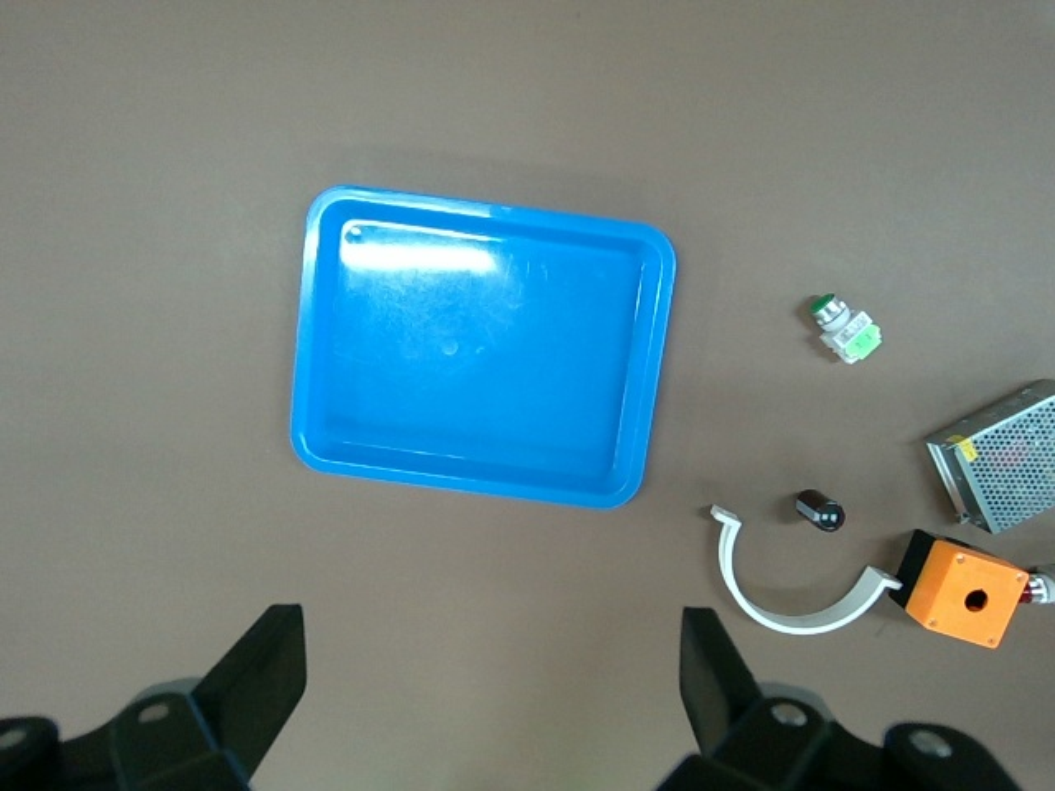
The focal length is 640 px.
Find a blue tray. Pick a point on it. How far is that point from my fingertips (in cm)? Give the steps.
Where the fingertips would meet: at (492, 644), depth ≈ 16.4 cm
Blue tray: at (482, 338), depth ≈ 60.8 cm
Ahead = object depth - fingertip depth = 60.8 - 16.4 = 44.4 cm
Right of the fingertips ≈ -3.8 cm
Down from the fingertips ≈ -12.3 cm
Distance = √(ahead² + right² + down²) = √(44.4² + (-3.8)² + (-12.3)²) = 46.2 cm
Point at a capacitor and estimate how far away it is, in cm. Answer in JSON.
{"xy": [815, 506], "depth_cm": 59.4}
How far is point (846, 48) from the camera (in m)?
0.57
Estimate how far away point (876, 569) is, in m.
0.64
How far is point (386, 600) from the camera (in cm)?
64.9
